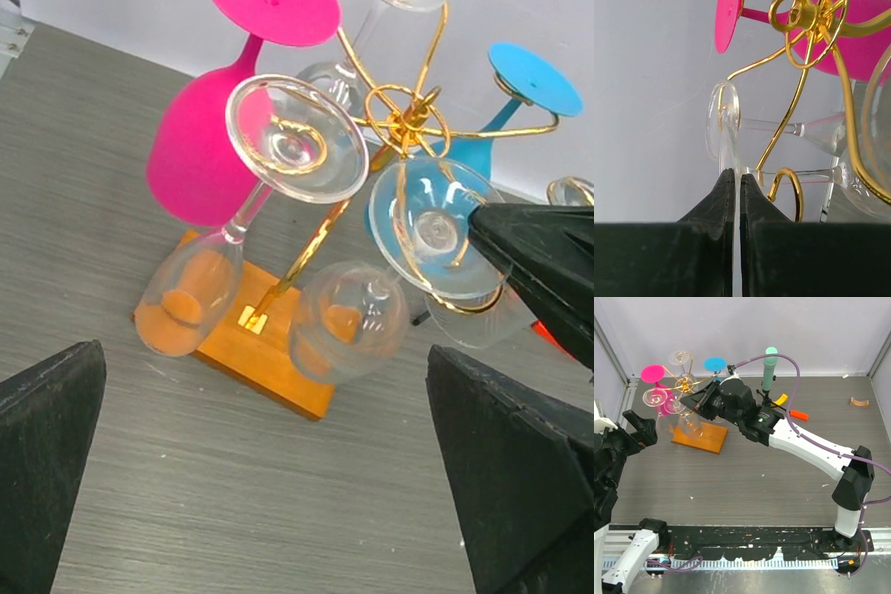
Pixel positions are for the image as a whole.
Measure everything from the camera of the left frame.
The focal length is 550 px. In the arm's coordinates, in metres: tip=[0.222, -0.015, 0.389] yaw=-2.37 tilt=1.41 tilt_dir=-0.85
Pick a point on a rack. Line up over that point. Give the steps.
Rack: pixel (397, 114)
Going straight down, the gripper lands at: (119, 527)
Error right in the image ≈ 0.099 m
Error up in the image ≈ 0.189 m
Image right, in the arm's axes = (cos(yaw), sin(yaw)) = (cos(-2.37), sin(-2.37)) = (-0.717, -0.697)
Image up, in the arm's axes = (-sin(yaw), cos(yaw)) = (0.697, -0.717)
Move = error right × image right + error up × image up = 0.099 × (-0.717, -0.697) + 0.189 × (0.697, -0.717) = (0.061, -0.205) m
New position = tip + move = (0.222, -0.015) + (0.061, -0.205) = (0.283, -0.220) m
Distance to move = √(0.061² + (-0.205)²) = 0.214 m
Lined up to begin with (within 0.02 m)? 0.214 ≥ 0.02, so no
